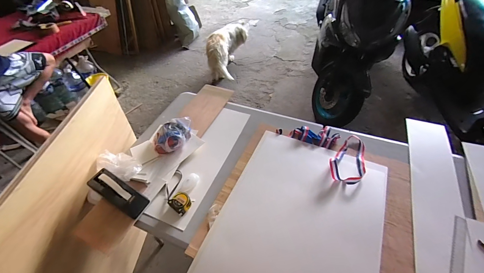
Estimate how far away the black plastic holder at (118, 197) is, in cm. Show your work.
Edge pixels: (93, 176), (143, 210)
Physical span ≈ 20.9 cm
Span in pixels = √((143 − 93)² + (210 − 176)²) = 60 px
Focal length ≈ 230 px
Depth = focal length × physical span / span in pixels = 230 × 20.9 / 60 = 80.1 cm
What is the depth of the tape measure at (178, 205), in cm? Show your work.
Edge pixels: (172, 196), (188, 210)
Physical span ≈ 7.3 cm
Span in pixels = √((188 − 172)² + (210 − 196)²) = 21 px
Depth = focal length × physical span / span in pixels = 230 × 7.3 / 21 = 80.0 cm
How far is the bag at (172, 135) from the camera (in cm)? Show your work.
Edge pixels: (153, 143), (190, 122)
Physical span ≈ 18.3 cm
Span in pixels = √((190 − 153)² + (143 − 122)²) = 43 px
Depth = focal length × physical span / span in pixels = 230 × 18.3 / 43 = 97.9 cm
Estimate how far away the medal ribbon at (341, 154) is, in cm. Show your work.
Edge pixels: (351, 135), (351, 184)
Physical span ≈ 18.9 cm
Span in pixels = 184 − 135 = 49 px
Depth = focal length × physical span / span in pixels = 230 × 18.9 / 49 = 88.7 cm
